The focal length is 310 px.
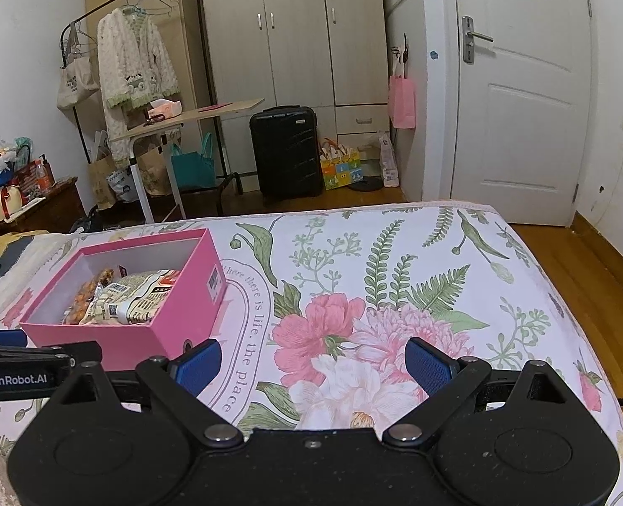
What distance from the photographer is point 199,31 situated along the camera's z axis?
1.45m

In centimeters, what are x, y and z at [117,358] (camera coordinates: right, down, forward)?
(-23.5, 12.4, 30.9)

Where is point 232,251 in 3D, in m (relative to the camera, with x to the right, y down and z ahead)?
(-0.151, -0.004, 0.584)

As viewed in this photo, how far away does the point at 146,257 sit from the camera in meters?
0.47

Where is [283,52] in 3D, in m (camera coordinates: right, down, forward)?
(-0.160, -1.165, 1.537)

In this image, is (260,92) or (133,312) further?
(260,92)

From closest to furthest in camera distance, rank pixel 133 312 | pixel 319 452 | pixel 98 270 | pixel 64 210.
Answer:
pixel 319 452 → pixel 133 312 → pixel 98 270 → pixel 64 210

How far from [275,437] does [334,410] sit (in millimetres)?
275

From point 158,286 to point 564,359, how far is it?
55.0cm

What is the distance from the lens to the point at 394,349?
1.176 feet

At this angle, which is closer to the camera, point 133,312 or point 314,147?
point 133,312

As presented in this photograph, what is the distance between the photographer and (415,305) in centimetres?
41.2

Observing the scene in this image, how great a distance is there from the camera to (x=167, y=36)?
1415 millimetres

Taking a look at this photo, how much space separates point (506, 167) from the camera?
126.5 centimetres

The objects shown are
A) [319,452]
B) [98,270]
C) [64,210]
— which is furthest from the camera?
[64,210]

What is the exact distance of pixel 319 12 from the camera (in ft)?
4.64

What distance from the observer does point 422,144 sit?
4.364ft

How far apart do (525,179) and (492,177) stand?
20.3 cm

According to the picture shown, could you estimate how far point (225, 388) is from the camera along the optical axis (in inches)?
12.99

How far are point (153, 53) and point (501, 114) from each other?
1.86 m

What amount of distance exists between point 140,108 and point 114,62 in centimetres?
34.1

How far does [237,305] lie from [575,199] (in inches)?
72.45

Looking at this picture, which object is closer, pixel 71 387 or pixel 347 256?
pixel 71 387
